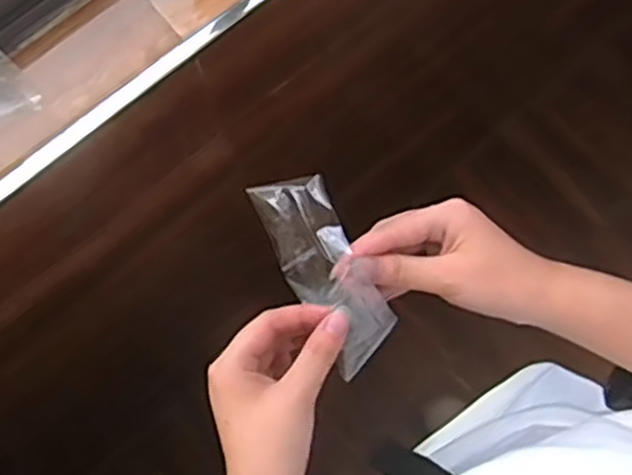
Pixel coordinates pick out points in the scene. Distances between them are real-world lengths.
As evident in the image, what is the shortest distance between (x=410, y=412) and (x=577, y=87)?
81.1 centimetres

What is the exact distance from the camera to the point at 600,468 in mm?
342

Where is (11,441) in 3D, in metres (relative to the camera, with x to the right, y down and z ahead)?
(-0.553, 0.369, 1.316)

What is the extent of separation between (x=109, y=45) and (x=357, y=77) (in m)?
1.010

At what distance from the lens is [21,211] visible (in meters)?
1.279

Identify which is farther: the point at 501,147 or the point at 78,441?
the point at 501,147

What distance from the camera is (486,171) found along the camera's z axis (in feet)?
5.113

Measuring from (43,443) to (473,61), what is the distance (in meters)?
1.145

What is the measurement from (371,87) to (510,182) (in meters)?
0.361

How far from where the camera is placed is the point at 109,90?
1.737 feet

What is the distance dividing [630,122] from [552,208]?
0.933ft

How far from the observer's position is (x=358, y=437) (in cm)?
138.0

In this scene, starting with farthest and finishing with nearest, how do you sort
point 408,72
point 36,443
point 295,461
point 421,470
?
point 408,72 > point 36,443 > point 421,470 > point 295,461

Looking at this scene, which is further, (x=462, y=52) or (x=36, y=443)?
(x=462, y=52)

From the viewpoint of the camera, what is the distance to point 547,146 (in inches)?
62.74

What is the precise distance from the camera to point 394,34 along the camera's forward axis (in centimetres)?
147.6

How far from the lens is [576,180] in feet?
5.229

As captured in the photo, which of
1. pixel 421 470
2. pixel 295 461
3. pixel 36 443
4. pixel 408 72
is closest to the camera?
pixel 295 461

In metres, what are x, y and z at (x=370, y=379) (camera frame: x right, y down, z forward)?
(0.105, 0.273, 1.393)

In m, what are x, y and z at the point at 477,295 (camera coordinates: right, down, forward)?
(0.093, 0.033, 0.419)

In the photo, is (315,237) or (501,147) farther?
(501,147)

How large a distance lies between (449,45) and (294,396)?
4.082 feet

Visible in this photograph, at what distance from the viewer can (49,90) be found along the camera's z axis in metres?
0.521
